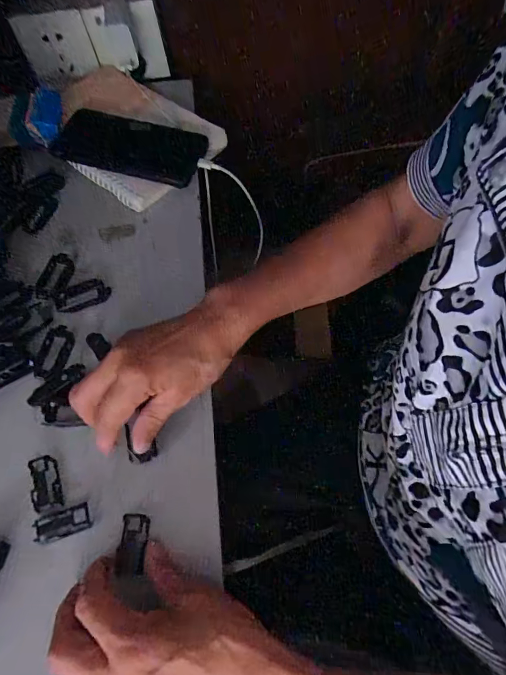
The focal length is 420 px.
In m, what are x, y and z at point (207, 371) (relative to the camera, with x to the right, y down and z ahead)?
(-0.034, 0.025, 0.305)

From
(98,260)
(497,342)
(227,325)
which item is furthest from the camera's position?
(98,260)

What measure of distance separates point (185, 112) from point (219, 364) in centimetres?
34.5

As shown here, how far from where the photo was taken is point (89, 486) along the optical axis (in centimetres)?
32.7

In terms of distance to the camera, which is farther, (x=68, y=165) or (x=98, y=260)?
(x=68, y=165)

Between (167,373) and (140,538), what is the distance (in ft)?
0.408

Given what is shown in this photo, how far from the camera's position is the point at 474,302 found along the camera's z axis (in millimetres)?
216

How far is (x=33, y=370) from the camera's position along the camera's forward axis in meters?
0.365

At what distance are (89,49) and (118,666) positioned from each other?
61.2 cm

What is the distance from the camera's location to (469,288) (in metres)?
0.219

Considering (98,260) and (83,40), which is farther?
(83,40)

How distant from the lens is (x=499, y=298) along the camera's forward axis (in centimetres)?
21.0

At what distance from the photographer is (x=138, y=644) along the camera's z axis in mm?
230

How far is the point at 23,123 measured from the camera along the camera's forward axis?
442 millimetres

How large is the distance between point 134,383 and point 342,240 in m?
0.202

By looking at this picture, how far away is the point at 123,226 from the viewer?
438 mm

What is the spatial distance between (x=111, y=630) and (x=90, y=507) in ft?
0.334

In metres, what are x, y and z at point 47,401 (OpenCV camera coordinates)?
(-0.171, 0.053, 0.345)

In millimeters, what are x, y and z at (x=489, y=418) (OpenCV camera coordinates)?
(119, 41, 208)

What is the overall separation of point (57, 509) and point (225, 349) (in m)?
0.175

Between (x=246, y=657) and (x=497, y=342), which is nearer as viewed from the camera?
(x=497, y=342)

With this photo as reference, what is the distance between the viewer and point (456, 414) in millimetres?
223

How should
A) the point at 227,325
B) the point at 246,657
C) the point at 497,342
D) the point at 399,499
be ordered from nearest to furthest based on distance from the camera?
the point at 497,342, the point at 246,657, the point at 227,325, the point at 399,499
